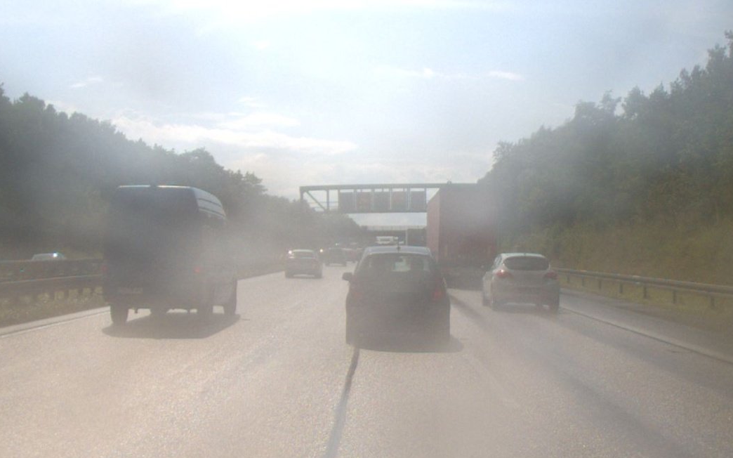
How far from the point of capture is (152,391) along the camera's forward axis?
1218 centimetres

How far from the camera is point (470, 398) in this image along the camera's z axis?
11.8 meters

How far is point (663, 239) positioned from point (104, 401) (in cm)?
4482

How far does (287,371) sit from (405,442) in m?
5.33

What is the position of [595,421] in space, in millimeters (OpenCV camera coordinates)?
(2104, 1686, 10344)

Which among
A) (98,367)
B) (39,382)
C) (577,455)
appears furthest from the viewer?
(98,367)

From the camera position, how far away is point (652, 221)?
60.7 m

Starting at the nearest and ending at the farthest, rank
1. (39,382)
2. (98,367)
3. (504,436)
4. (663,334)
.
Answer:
(504,436) < (39,382) < (98,367) < (663,334)

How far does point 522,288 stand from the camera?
2872 cm

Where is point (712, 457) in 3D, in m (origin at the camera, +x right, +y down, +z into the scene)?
(2.59, 1.63, 8.35)

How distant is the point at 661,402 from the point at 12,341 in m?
11.0

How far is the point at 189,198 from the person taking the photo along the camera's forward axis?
70.4ft

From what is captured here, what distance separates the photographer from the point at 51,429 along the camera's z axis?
9496 millimetres

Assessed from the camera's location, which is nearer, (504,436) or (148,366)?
(504,436)

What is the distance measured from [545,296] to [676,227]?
27.3m

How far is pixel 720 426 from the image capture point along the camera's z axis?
9812 mm

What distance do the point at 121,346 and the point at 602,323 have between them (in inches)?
447

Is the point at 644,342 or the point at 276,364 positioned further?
the point at 644,342

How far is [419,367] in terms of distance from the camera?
14.9 meters

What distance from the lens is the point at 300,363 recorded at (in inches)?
605

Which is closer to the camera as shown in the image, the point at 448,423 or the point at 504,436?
the point at 504,436

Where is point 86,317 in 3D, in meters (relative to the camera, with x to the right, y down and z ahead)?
(-6.05, 1.82, 24.82)

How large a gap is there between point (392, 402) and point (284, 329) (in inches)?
407
